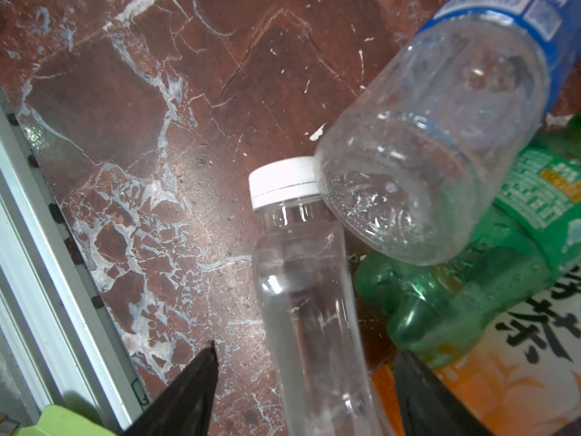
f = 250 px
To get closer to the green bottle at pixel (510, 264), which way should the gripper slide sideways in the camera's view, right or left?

right

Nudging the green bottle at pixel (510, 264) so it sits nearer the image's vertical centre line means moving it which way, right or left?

left

